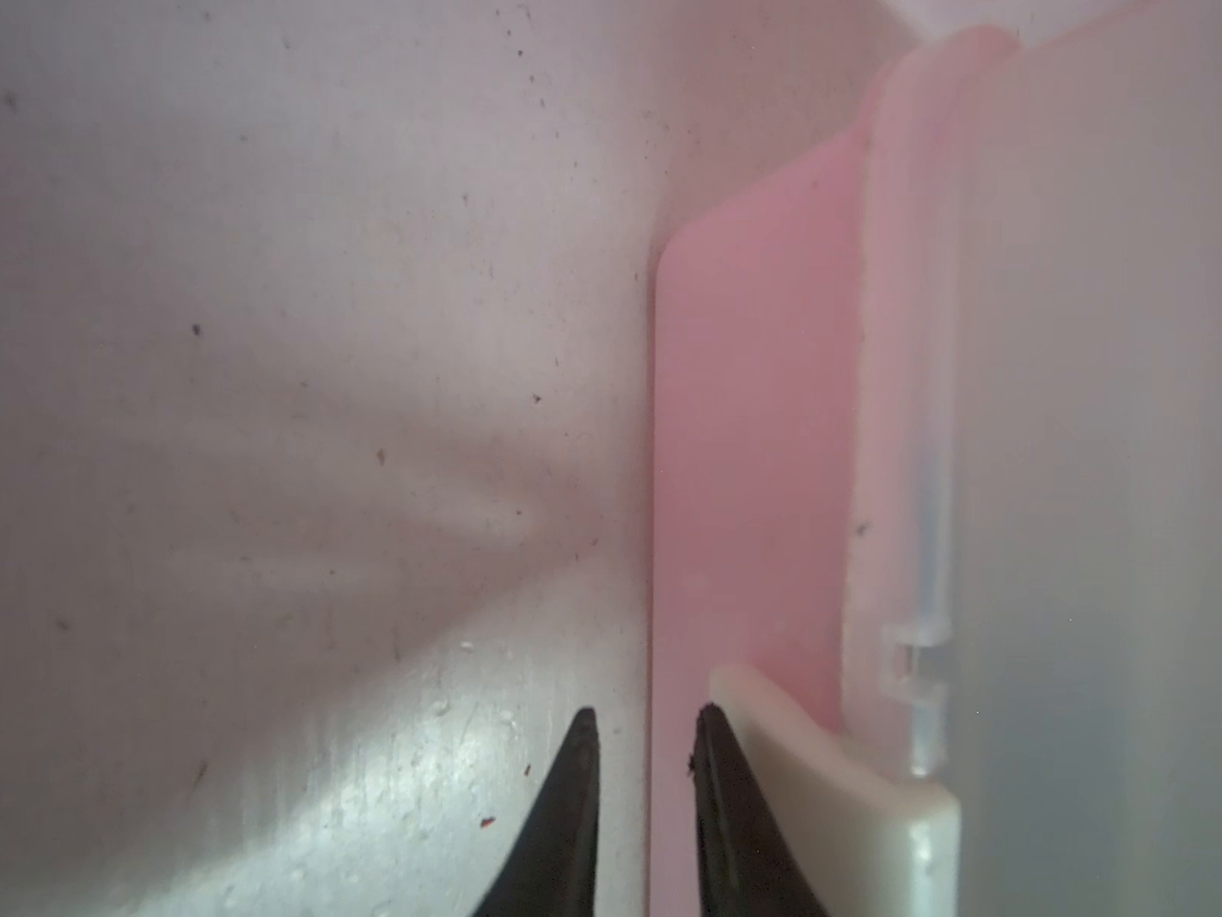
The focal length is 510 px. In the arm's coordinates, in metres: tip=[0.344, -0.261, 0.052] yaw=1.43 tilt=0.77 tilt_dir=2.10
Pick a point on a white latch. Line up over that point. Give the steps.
White latch: pixel (819, 763)
Where the gripper would land: (537, 669)
Offset right in the picture ≈ 0.013 m
Offset up in the picture ≈ 0.006 m (measured parallel to the ground, though from here the point appears below the landing spot)
Picture right, in the arm's axes = (cos(yaw), sin(yaw)) = (cos(1.43), sin(1.43)) = (0.140, 0.990)
Picture up, in the arm's axes = (-sin(yaw), cos(yaw)) = (-0.990, 0.140)
Move = offset right * picture right + offset up * picture up = 0.013 * (0.140, 0.990) + 0.006 * (-0.990, 0.140) = (-0.004, 0.014) m
Target = tip + move = (0.344, -0.261) + (-0.004, 0.014) = (0.340, -0.247) m
Length of the move = sqrt((-0.004)^2 + 0.014^2) = 0.015 m
Lined up already (within 0.02 m)? 0.015 < 0.02, so yes
